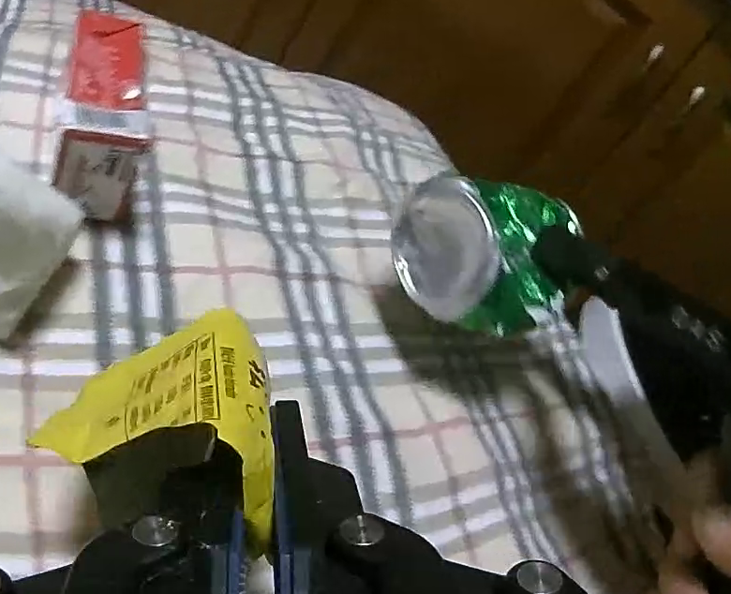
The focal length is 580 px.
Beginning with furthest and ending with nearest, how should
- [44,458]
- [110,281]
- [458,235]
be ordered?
[458,235], [110,281], [44,458]

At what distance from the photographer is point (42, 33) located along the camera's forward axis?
24.9cm

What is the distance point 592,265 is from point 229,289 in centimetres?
14.6

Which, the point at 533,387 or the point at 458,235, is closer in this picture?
the point at 458,235

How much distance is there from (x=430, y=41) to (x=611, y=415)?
1.905 ft

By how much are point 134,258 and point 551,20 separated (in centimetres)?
62.6

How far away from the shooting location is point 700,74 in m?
0.573

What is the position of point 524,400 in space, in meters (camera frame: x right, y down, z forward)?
(0.082, 0.052, 0.285)

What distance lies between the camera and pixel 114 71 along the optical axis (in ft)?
0.651

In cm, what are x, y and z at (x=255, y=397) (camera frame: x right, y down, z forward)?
(-1.9, 1.8, 10.2)

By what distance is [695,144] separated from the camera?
61.4 centimetres

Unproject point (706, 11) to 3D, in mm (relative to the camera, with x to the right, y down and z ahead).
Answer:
(419, -318, 534)

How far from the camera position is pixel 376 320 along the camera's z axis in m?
0.260

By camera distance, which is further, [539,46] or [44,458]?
[539,46]

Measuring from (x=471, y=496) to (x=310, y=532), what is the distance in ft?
0.531

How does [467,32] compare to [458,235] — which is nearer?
[458,235]

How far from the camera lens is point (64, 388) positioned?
16.2 cm

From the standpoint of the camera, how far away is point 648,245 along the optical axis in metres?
0.698

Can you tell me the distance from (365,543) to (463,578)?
15 millimetres

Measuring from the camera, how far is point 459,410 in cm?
25.0

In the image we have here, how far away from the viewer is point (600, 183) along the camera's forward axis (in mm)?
698

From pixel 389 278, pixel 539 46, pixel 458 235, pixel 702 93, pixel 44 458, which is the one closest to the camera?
pixel 44 458
